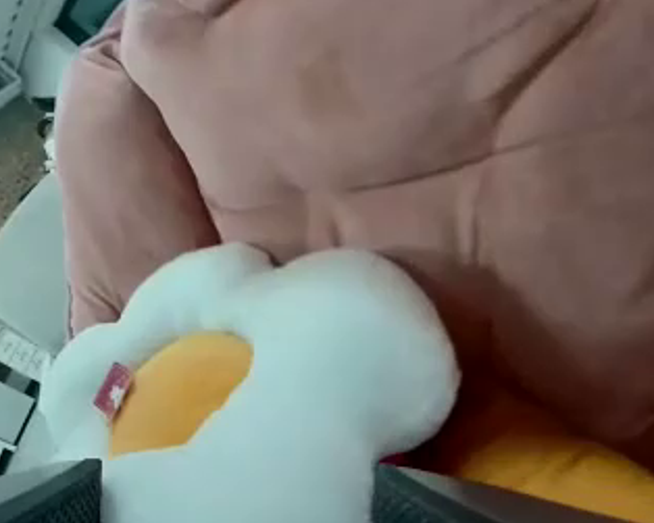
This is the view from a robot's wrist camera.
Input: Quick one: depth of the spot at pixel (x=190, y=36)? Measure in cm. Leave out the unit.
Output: 17.6
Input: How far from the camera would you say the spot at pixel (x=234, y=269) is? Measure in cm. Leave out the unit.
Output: 21.7
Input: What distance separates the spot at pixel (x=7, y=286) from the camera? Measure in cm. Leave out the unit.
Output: 56.3
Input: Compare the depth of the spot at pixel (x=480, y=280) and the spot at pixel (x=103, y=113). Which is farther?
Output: spot at pixel (x=103, y=113)
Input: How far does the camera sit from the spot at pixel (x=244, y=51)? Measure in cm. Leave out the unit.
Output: 16.7
